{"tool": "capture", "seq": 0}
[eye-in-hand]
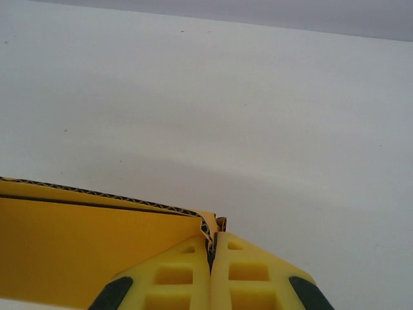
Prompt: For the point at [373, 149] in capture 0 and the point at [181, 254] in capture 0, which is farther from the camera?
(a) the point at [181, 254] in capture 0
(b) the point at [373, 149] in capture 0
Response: (b) the point at [373, 149] in capture 0

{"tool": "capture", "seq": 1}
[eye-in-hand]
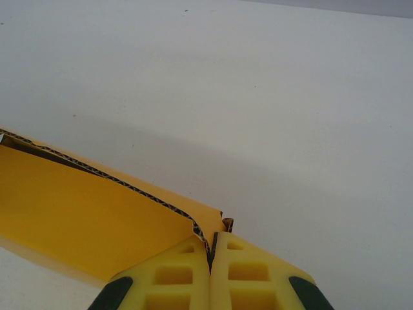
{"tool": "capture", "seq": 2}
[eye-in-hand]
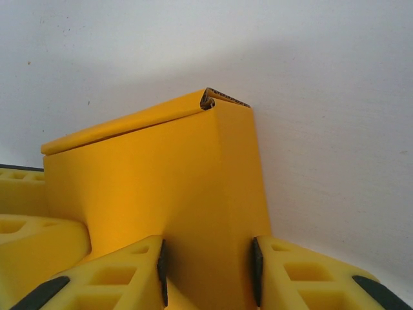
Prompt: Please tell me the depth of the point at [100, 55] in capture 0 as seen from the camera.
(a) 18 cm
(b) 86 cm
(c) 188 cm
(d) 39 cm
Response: (d) 39 cm

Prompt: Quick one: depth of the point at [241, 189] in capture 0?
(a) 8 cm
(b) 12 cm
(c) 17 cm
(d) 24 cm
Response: (d) 24 cm

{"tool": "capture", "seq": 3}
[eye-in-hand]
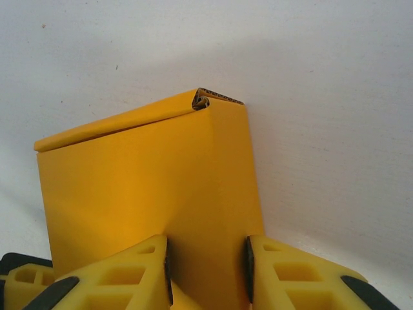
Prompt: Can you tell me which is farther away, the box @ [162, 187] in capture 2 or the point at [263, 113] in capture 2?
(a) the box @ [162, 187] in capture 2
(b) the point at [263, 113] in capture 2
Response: (b) the point at [263, 113] in capture 2

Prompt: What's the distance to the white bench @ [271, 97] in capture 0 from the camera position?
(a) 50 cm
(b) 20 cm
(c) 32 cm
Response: (c) 32 cm

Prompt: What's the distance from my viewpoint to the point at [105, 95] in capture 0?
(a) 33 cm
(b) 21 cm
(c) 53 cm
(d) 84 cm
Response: (a) 33 cm

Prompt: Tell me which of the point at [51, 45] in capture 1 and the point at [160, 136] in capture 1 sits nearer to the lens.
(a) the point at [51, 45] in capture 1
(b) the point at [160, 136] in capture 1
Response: (b) the point at [160, 136] in capture 1

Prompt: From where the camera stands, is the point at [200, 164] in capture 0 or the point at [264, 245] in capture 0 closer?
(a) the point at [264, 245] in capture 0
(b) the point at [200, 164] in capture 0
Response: (a) the point at [264, 245] in capture 0

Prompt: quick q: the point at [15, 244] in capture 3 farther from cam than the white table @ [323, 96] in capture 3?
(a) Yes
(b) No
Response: (a) Yes

